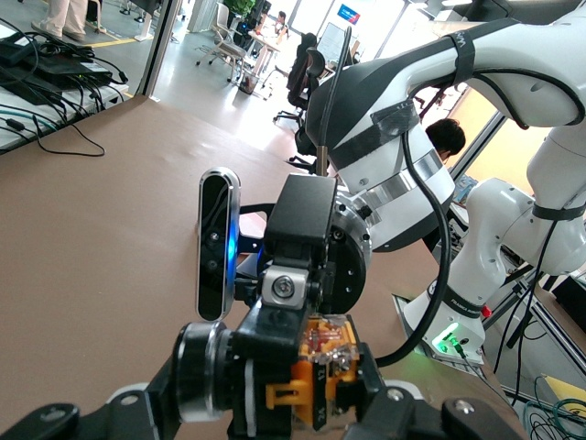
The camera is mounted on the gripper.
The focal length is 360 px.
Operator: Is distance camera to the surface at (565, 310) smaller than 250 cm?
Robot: Yes
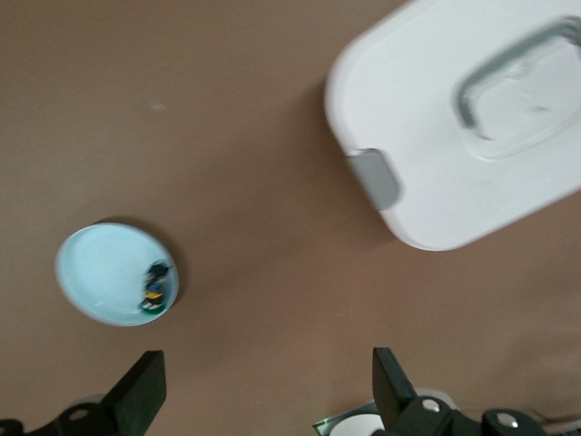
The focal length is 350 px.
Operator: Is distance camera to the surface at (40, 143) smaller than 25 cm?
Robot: No
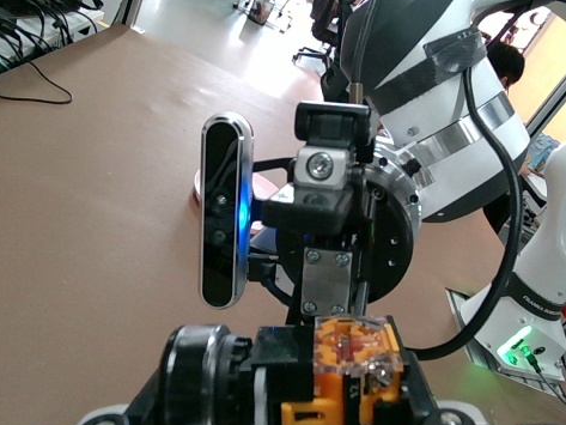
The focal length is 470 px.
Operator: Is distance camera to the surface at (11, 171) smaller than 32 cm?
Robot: No
